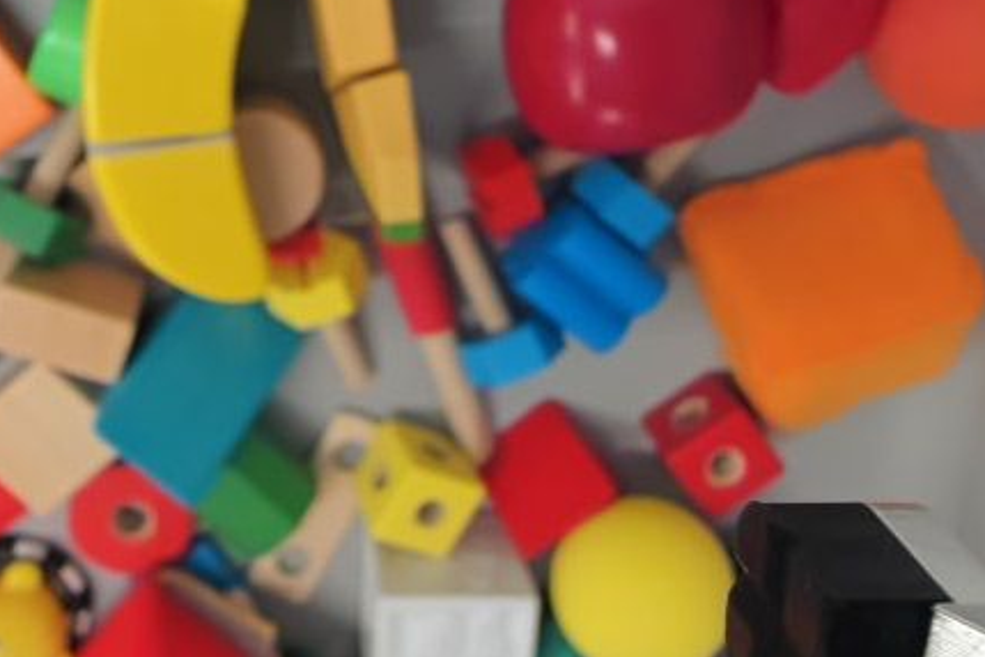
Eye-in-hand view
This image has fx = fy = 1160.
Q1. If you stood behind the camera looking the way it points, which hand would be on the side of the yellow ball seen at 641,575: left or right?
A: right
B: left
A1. A

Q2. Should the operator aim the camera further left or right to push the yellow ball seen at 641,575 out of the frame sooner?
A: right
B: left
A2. B

